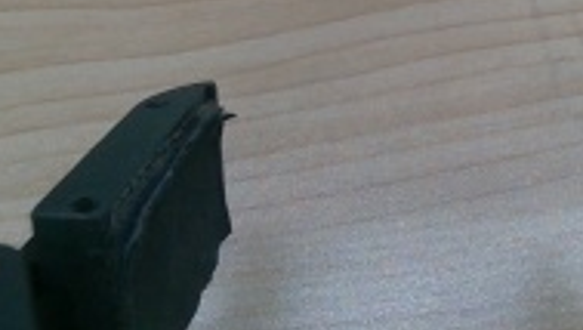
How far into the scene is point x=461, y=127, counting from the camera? I'd estimate 15.3 centimeters.
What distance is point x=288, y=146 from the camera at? Somewhere near 15.5 centimeters.
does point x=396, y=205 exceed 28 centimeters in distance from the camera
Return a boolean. False
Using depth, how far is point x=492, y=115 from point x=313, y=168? Around 4.4 centimeters, point to point.
